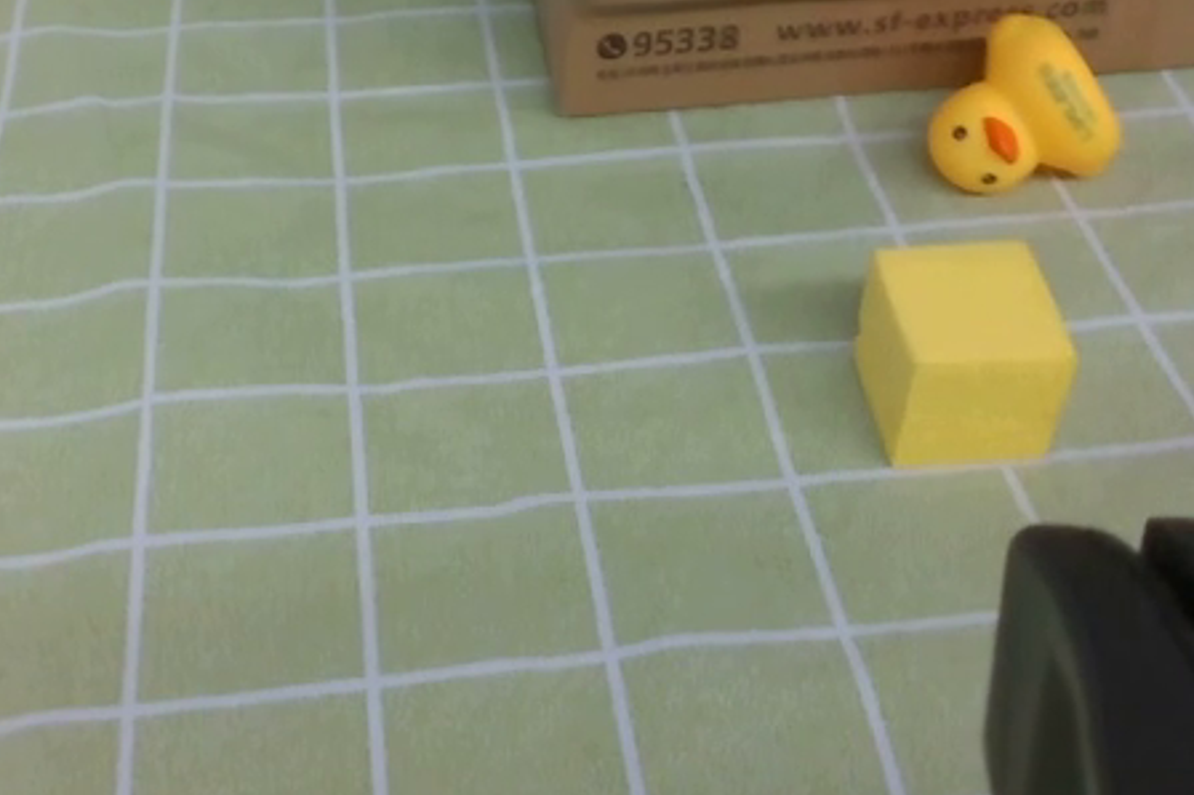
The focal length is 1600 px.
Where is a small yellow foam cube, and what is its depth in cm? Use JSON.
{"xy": [960, 348], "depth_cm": 35.1}
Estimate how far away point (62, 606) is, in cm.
34.6
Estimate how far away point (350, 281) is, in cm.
42.2
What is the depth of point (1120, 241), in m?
0.431
